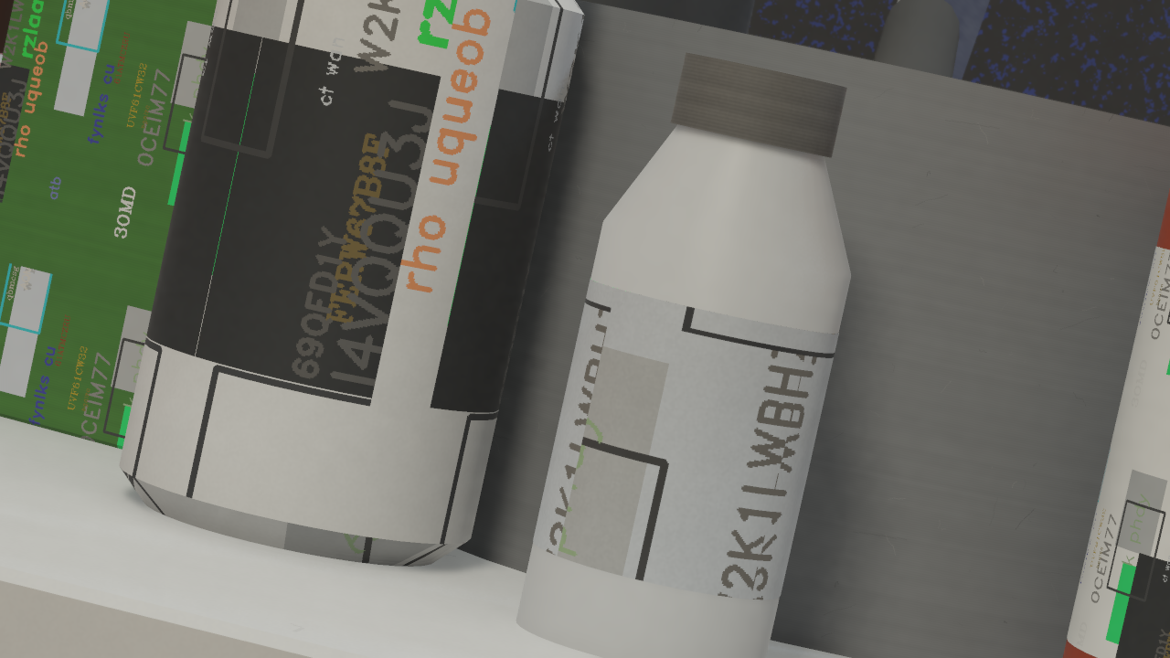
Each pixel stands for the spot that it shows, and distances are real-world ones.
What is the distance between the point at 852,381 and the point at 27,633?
186mm

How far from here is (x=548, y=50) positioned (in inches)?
28.25

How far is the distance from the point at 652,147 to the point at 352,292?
0.244ft

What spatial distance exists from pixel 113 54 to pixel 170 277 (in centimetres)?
10.5

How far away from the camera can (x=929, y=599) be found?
28.94 inches

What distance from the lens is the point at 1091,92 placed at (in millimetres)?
3519

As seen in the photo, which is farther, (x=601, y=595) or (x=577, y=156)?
(x=577, y=156)

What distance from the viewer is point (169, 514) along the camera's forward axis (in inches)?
28.41

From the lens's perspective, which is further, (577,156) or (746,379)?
(577,156)

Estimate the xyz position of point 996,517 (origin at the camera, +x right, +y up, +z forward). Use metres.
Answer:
(0.081, -0.037, 0.736)

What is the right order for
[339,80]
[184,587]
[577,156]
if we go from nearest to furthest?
[184,587] < [339,80] < [577,156]

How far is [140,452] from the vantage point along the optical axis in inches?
28.45

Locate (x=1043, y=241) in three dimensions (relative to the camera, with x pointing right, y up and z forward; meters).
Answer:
(0.089, 0.017, 0.730)

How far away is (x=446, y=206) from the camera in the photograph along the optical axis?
70.7cm

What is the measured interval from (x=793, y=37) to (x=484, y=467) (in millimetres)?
2730

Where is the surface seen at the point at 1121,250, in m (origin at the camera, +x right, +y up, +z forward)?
(0.105, 0.015, 0.735)

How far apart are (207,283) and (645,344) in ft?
0.32

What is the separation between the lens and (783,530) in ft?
2.21

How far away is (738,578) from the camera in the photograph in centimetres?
66.7

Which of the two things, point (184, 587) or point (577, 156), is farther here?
point (577, 156)

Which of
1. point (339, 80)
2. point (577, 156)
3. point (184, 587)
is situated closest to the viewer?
point (184, 587)

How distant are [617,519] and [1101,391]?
0.408 ft

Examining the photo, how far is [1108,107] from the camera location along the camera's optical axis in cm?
352.5
